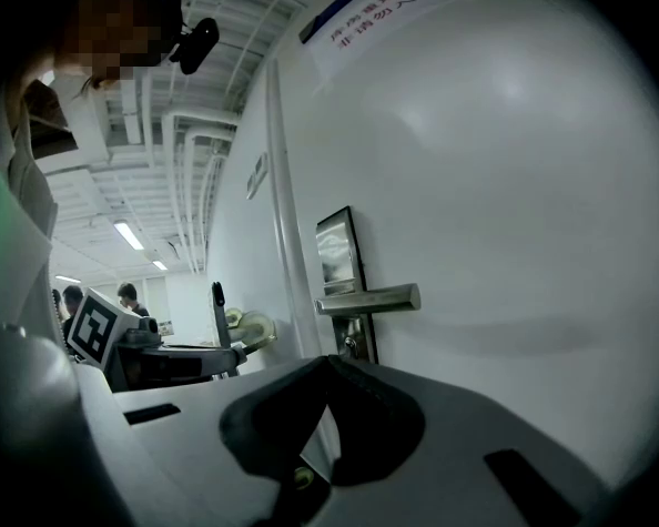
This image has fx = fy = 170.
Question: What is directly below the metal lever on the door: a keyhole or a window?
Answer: A keyhole

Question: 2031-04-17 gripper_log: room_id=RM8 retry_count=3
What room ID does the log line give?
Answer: The room ID in the log line is RM8.

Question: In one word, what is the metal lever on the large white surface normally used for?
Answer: Opening

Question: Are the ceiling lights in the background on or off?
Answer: On

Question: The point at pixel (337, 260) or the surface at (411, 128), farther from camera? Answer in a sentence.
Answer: Of the pair the point at pixel (337, 260) and the surface at (411, 128), the one farther out is the point at pixel (337, 260).

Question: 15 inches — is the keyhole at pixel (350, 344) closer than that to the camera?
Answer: Yes

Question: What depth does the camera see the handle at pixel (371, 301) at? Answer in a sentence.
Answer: The depth of the handle at pixel (371, 301) is 5.6 inches.

